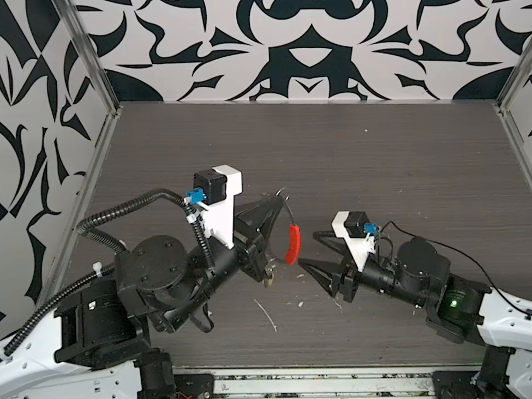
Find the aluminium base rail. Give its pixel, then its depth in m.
(241, 392), 0.763 m
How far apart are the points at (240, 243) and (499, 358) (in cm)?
49.5
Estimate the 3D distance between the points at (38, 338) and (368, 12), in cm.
94.4
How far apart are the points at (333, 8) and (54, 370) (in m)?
0.93
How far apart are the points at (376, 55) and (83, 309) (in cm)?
96.1
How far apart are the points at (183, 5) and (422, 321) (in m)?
0.91
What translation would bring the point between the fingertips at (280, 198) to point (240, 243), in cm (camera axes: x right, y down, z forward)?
-4.3, 4.0, -9.0
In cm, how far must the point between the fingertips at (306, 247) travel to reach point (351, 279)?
11.2
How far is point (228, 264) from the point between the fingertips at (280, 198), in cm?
11.8
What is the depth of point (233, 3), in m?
1.03
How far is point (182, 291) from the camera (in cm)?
41.1
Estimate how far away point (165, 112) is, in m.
1.27
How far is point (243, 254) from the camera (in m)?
0.48
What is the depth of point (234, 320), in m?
0.84
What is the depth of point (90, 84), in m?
1.17
